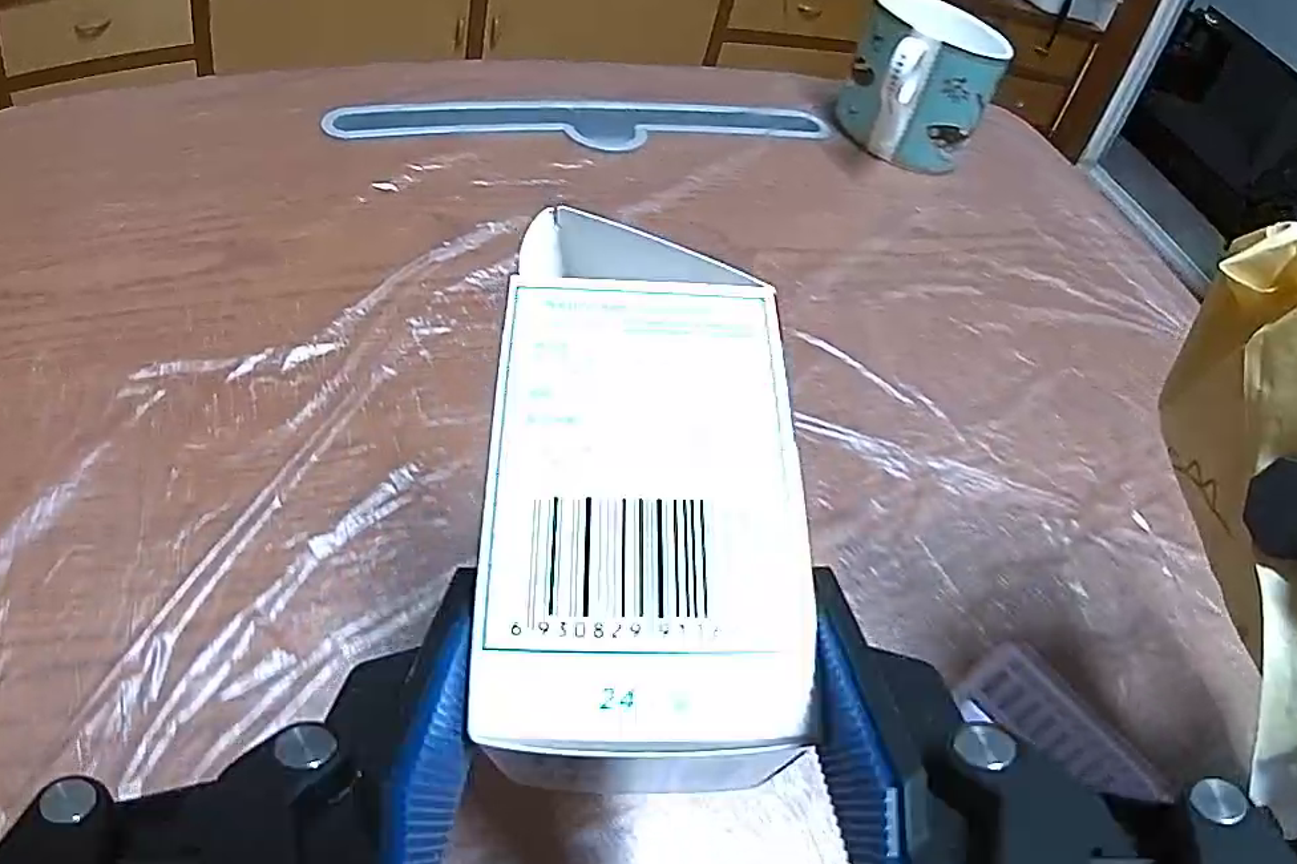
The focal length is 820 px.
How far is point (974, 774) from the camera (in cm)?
7.0
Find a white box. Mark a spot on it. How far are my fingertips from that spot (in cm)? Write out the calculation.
Where the fingertips would meet: at (636, 617), depth ≈ 13.1 cm
White box: at (643, 645), depth ≈ 9.9 cm
Ahead = object depth - fingertip depth = 9.9 - 13.1 = -3.2 cm
Right of the fingertips ≈ 0.1 cm
Down from the fingertips ≈ -0.5 cm
Straight-line distance = √(ahead² + right² + down²) = √((-3.2)² + 0.1² + (-0.5)²) = 3.2 cm
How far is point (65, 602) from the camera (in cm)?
18.0
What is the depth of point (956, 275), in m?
0.370
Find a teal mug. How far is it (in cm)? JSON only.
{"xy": [930, 68], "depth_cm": 38.6}
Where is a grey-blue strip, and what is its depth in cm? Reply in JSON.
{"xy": [592, 122], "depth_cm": 39.1}
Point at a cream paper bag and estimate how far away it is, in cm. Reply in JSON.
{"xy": [1293, 363], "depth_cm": 11.9}
